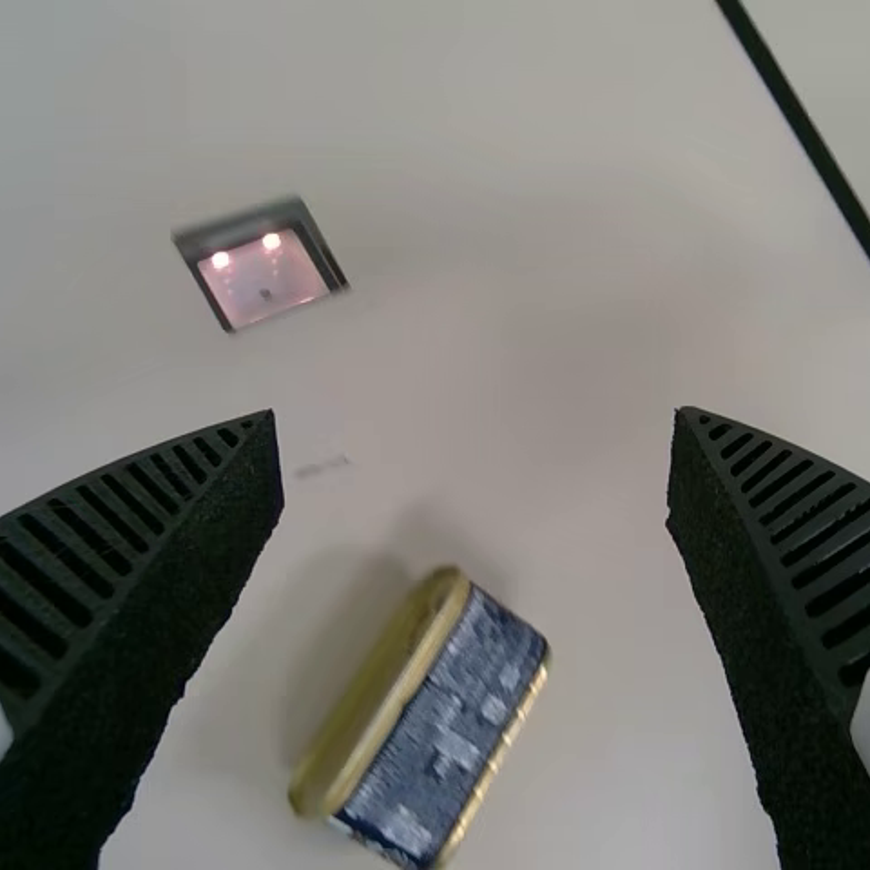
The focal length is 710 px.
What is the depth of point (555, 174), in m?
0.402
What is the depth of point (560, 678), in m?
0.326
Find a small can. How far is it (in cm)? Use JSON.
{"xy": [399, 765], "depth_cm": 24.0}
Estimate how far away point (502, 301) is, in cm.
36.7
